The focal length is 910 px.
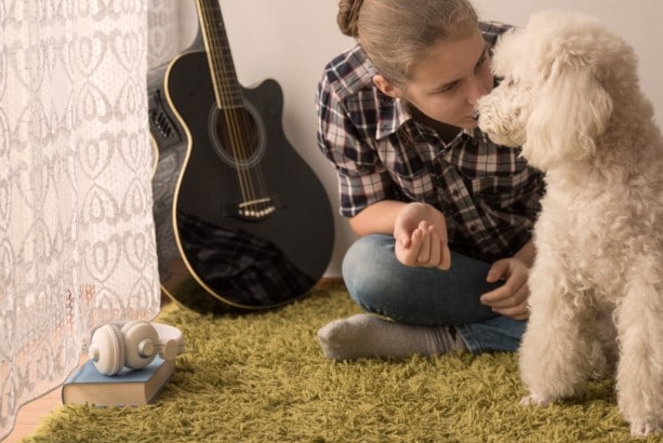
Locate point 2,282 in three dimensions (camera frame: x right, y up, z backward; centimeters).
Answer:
(-54, -10, -154)

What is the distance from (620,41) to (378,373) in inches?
32.9

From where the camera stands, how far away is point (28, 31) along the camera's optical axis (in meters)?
1.60

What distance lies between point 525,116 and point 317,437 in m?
0.66

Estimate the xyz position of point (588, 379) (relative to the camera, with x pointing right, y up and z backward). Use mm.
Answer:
(513, -316, -1789)

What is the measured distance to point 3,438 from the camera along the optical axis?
157 centimetres

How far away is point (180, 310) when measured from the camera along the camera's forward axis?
8.02 ft

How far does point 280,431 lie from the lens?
5.37 ft

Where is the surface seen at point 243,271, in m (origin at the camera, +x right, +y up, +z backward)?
(-0.23, -0.13, -2.39)

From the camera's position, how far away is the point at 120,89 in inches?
80.0

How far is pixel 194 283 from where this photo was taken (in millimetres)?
2407

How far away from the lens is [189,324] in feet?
7.62

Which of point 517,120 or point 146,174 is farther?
point 146,174

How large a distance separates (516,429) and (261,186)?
3.69 ft

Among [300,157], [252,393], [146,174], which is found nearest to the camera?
[252,393]

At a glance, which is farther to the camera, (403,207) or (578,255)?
(403,207)

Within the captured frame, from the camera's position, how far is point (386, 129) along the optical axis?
195 cm

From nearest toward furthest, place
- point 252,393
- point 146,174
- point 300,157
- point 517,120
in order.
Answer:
1. point 517,120
2. point 252,393
3. point 146,174
4. point 300,157

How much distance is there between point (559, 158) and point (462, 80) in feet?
1.05

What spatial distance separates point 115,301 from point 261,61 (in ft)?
2.97

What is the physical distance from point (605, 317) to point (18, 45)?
46.4 inches

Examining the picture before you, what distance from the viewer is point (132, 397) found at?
179 cm
